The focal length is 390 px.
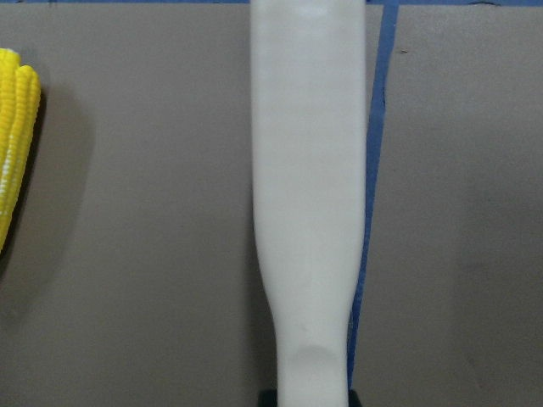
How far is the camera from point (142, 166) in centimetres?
29.4

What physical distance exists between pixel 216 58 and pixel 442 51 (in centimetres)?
15.5

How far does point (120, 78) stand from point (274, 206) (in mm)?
214

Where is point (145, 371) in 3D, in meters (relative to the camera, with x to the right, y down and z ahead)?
(-0.091, 0.122, 0.282)

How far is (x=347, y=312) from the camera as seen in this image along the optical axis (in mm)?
153

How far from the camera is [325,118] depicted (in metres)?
0.151

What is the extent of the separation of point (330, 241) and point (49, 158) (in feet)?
0.855

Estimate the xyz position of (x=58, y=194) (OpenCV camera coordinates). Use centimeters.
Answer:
(-16.7, -0.6, 30.7)

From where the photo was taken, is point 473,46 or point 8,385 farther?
point 8,385

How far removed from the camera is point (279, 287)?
0.151m

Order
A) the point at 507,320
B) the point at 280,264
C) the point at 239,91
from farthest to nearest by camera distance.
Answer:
the point at 239,91 → the point at 507,320 → the point at 280,264

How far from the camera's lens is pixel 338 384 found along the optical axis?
5.85 inches

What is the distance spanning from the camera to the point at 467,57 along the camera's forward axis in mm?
253

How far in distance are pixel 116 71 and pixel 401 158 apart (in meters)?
0.223

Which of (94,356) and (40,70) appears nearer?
(94,356)

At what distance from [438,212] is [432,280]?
0.043 m

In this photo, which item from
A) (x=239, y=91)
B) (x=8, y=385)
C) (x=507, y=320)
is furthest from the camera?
(x=8, y=385)

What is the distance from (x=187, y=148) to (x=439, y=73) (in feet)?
0.592

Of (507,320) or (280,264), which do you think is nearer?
(280,264)

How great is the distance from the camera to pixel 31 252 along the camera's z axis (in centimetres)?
30.8

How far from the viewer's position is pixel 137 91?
0.981 ft

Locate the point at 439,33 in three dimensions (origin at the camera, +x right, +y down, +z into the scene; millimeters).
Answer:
(109, -111, 257)

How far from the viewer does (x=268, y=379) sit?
264 mm
